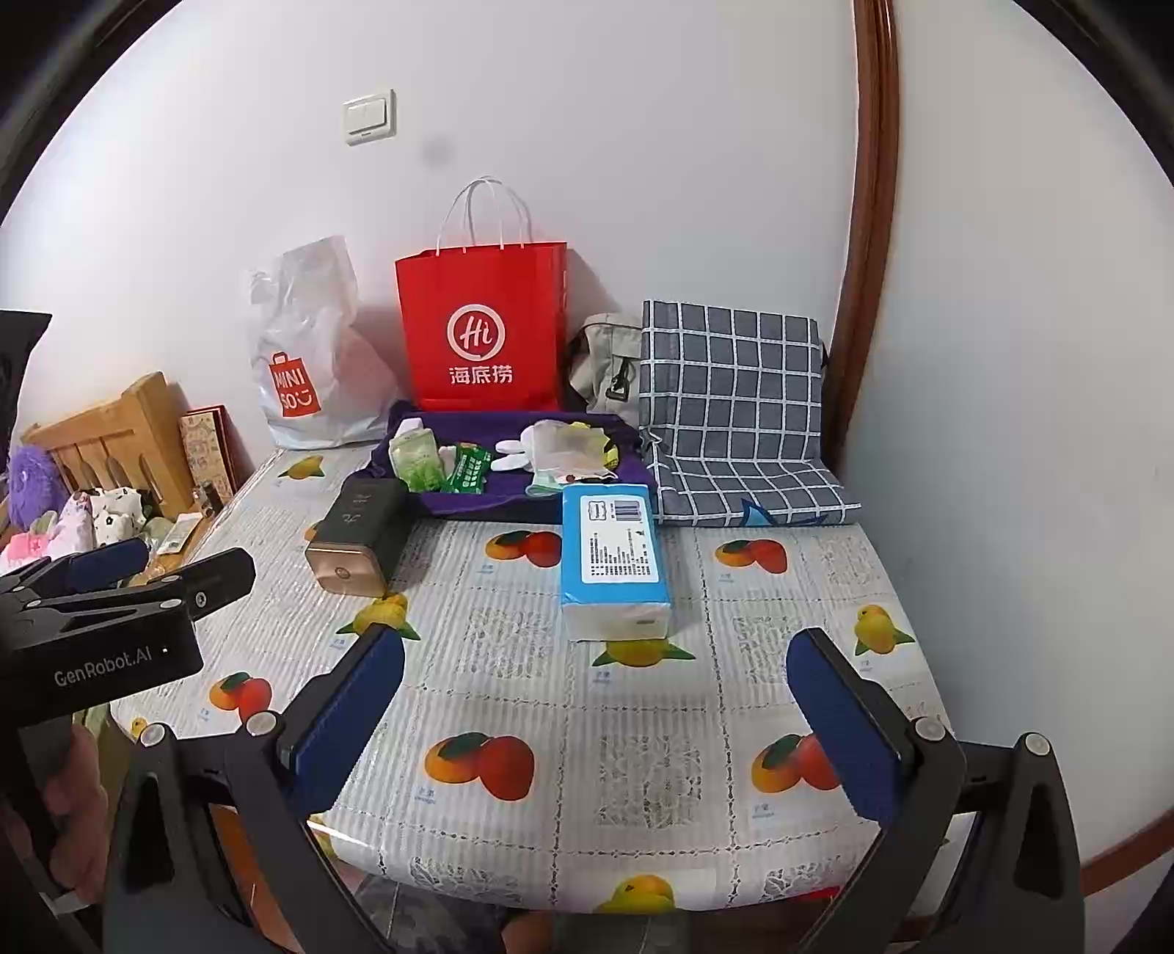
### Should I tell someone to clear more table space for the blue box located at [613, 564] than for the grey checked cushion located at [731, 382]?
No.

### Would the white plastic bag located at [328, 392] have to move leftward in the picture to reach its centre?
No.

### Which way should the white plastic bag located at [328, 392] be pushed to move it toward the nearest side edge of the photo, right or left?
Left.

